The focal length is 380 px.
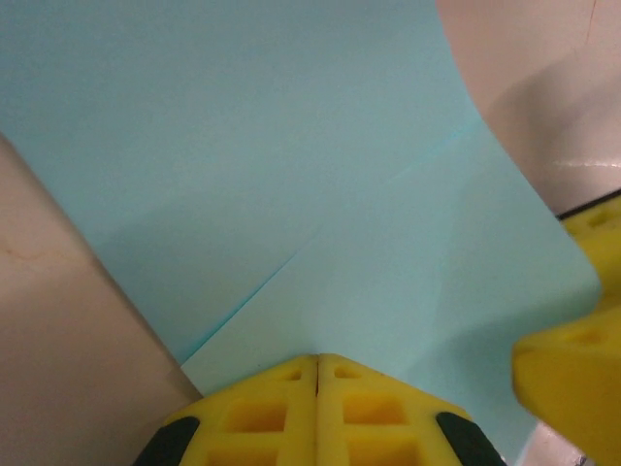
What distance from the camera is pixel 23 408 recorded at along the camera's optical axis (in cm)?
6.3

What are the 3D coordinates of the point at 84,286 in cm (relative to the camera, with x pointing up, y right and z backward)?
(-0.9, -3.9, -6.5)

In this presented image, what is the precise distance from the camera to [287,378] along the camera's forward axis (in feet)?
0.27

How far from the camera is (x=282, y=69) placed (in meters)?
0.08

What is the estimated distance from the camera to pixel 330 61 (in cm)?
8.5

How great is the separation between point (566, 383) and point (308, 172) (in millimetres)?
67

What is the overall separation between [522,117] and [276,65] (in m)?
0.10

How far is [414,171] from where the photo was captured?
0.10 m

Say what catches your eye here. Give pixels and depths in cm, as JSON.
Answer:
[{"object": "blue paper", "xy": [292, 175], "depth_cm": 8.4}]

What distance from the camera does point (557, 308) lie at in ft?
0.38

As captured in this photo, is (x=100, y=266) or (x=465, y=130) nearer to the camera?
(x=100, y=266)

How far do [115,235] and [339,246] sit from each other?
50 mm

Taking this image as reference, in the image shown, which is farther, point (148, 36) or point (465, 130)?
point (465, 130)

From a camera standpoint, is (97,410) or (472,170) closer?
(97,410)

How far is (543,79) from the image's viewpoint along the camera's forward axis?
135 millimetres

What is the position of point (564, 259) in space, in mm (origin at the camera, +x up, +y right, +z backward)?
(-8, 75, -112)

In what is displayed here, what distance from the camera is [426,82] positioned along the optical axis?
0.338 feet
